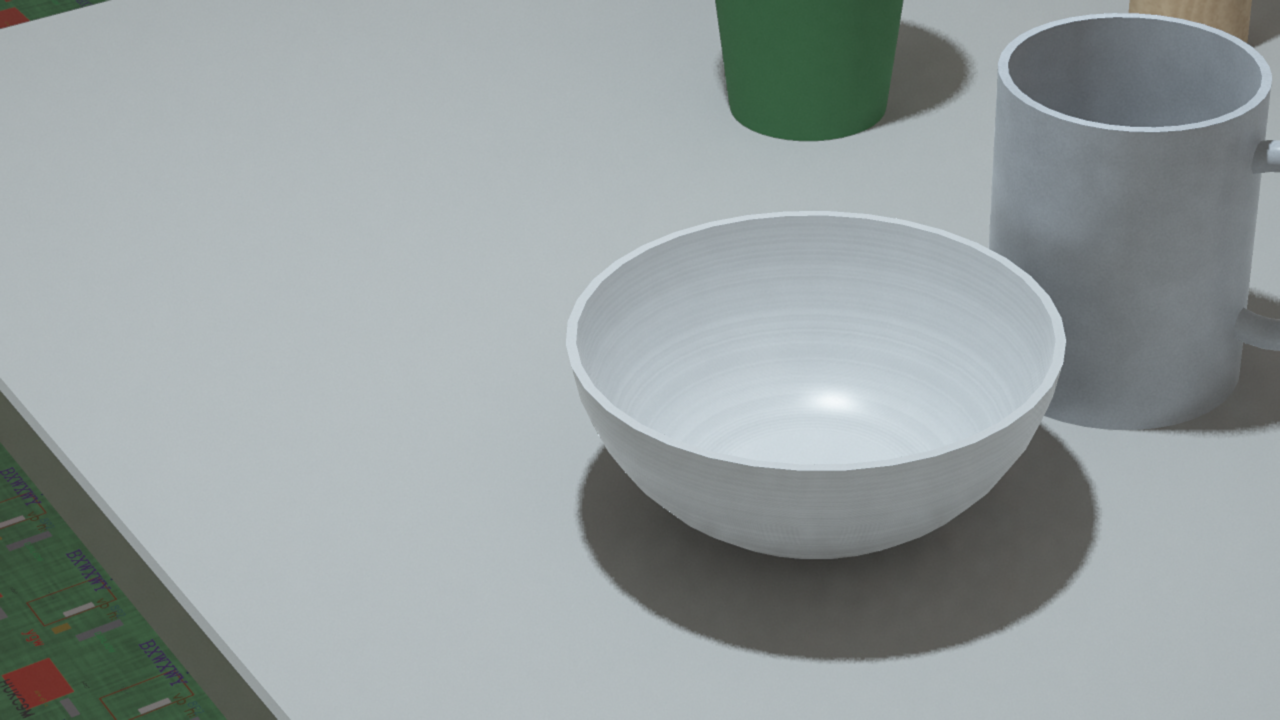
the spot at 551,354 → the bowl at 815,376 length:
9.4 centimetres.
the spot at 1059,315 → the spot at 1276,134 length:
25.9 centimetres.
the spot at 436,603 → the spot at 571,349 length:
8.3 centimetres.
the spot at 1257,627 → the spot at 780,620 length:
13.5 centimetres.
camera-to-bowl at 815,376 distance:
86.9 centimetres.
